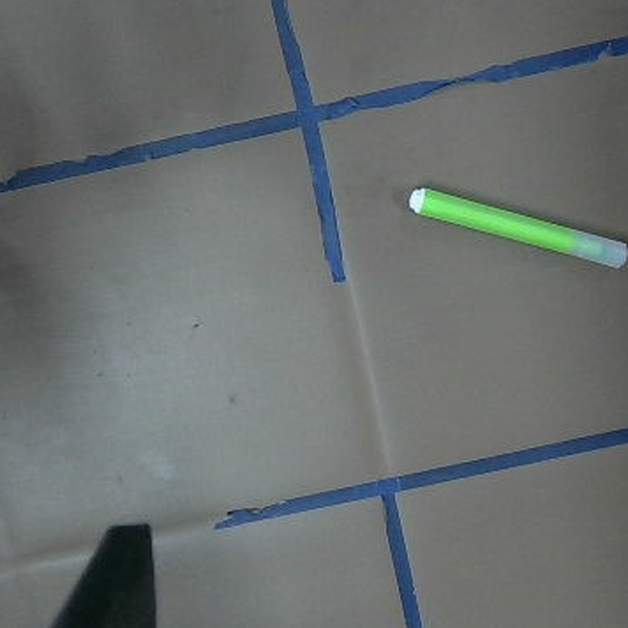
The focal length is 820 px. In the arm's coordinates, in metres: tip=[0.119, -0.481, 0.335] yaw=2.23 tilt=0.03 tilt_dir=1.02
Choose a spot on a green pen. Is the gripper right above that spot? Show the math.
Green pen: pixel (429, 203)
Going straight down, the gripper lands at: (352, 270)
Offset right in the picture ~ 0.046 m
Offset up in the picture ~ 0.041 m
Picture right, in the arm's axes = (cos(yaw), sin(yaw)) = (cos(2.23), sin(2.23)) = (-0.612, 0.790)
Picture up, in the arm's axes = (-sin(yaw), cos(yaw)) = (-0.790, -0.612)
Move = offset right * picture right + offset up * picture up = 0.046 * (-0.612, 0.790) + 0.041 * (-0.790, -0.612) = (-0.061, 0.011) m
Target = tip + move = (0.119, -0.481) + (-0.061, 0.011) = (0.058, -0.470) m
Length of the move = sqrt((-0.061)**2 + 0.011**2) = 0.062 m
Lined up (within 0.02 m)? 0.062 >= 0.02, so no
